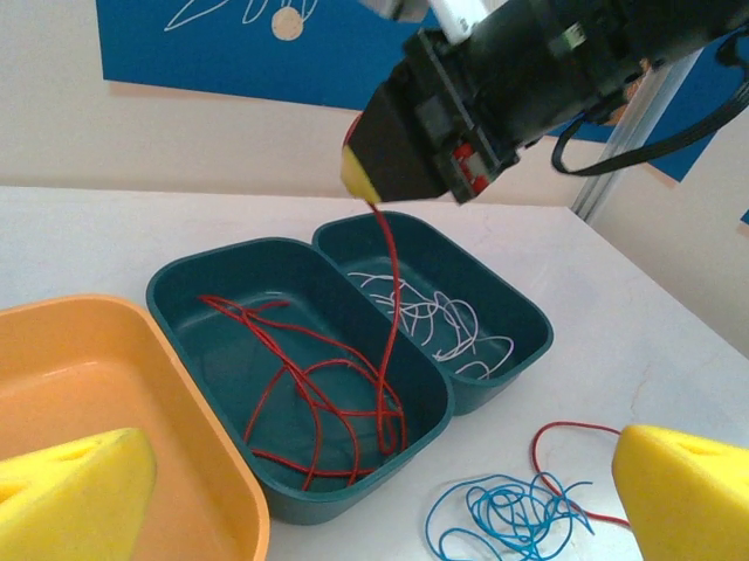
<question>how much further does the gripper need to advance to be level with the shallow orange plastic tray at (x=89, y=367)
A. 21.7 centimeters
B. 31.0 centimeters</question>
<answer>A</answer>
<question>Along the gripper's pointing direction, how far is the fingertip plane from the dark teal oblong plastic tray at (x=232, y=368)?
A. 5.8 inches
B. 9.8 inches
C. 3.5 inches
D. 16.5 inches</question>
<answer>B</answer>
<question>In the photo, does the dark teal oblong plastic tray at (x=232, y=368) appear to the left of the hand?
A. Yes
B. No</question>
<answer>A</answer>
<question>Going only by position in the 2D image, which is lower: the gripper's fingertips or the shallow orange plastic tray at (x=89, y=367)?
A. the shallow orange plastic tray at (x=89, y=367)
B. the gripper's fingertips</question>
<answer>B</answer>
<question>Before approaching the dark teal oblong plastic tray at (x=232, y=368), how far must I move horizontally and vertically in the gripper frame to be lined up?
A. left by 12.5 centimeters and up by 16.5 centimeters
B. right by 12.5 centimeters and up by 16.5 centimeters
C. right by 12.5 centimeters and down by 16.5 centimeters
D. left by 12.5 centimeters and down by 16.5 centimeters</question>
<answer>D</answer>
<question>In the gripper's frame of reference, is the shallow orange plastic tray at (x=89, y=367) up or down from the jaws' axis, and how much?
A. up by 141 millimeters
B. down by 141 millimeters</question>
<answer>B</answer>
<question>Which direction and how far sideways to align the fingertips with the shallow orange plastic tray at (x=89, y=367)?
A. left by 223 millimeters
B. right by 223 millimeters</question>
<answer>A</answer>
